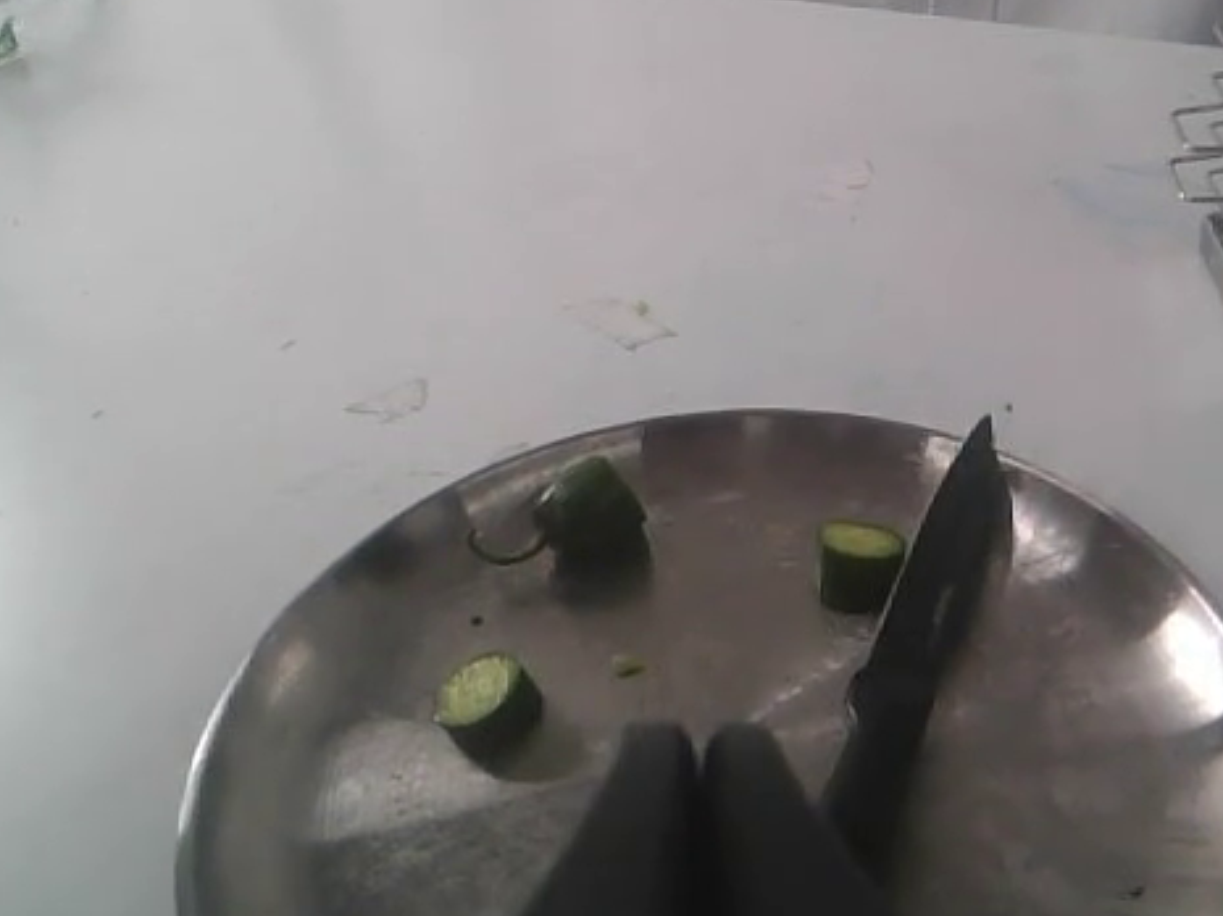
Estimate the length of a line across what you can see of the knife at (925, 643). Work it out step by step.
True span ≈ 2.5 cm
Edge pixels: (880, 627), (959, 656)
Span in the image = √((959 − 880)² + (656 − 627)²) = 84 px
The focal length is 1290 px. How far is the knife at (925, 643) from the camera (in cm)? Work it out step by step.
Depth = focal length × true span ÷ span in the image = 1290 × 2.5 ÷ 84 = 38.4 cm
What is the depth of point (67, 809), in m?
0.344
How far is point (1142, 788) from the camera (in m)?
0.317
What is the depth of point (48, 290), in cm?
62.2
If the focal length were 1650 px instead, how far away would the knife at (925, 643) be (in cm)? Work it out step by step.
Depth = focal length × true span ÷ span in the image = 1650 × 2.5 ÷ 84 = 49.1 cm
